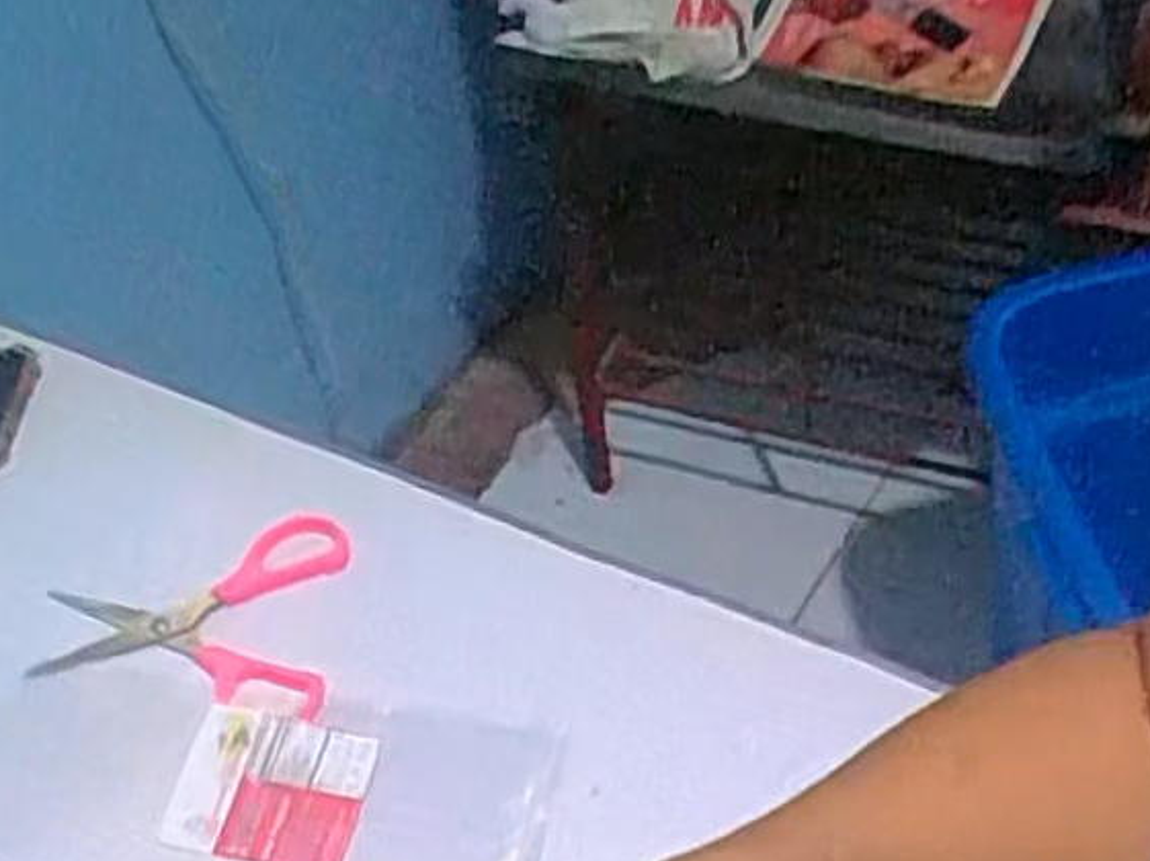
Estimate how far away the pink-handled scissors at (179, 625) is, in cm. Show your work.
Opposite edges: (27, 676), (325, 678)
True size across the view ≈ 12.5 cm
Apparent size = sqrt((325 - 27)^2 + (678 - 676)^2) = 298 px
Focal length ≈ 1430 px
Depth = focal length * true size / apparent size = 1430 * 12.5 / 298 = 60.0 cm
